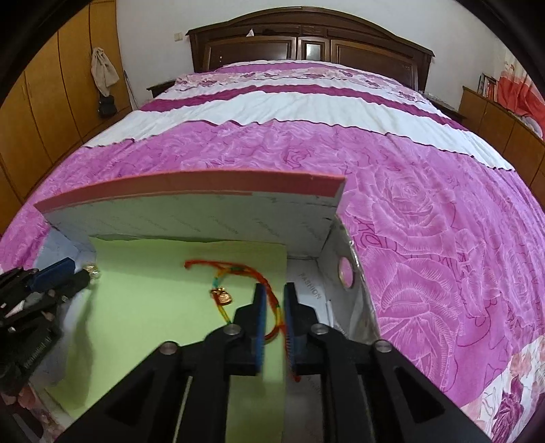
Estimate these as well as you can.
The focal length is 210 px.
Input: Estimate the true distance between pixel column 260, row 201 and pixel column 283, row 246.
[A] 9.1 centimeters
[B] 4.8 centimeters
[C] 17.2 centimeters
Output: B
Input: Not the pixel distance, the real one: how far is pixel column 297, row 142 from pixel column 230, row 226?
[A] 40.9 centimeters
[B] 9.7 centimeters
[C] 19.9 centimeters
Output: C
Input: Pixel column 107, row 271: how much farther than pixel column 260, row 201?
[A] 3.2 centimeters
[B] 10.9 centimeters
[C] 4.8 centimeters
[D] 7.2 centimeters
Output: C
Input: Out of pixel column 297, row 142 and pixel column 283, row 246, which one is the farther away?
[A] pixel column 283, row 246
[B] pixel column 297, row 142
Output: B
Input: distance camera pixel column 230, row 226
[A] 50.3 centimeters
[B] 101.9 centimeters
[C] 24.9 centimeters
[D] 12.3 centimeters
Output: D
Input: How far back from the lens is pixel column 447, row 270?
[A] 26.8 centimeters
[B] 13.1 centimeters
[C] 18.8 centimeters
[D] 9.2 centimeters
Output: B
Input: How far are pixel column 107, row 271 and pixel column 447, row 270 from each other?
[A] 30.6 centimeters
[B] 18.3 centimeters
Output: A
